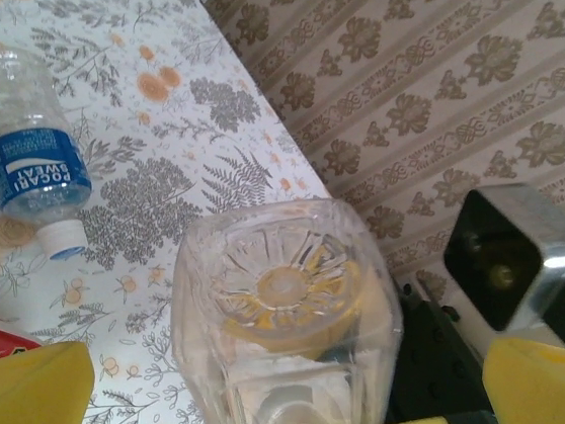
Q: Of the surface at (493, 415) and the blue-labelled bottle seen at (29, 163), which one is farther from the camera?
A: the blue-labelled bottle seen at (29, 163)
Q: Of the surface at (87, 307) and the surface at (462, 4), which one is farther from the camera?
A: the surface at (462, 4)
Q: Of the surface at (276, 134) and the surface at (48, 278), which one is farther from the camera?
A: the surface at (276, 134)
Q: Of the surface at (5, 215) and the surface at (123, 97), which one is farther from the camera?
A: the surface at (123, 97)
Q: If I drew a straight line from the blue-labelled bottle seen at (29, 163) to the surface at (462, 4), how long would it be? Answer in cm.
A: 55.3 cm
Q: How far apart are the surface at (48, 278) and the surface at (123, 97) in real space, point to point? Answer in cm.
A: 22.1 cm
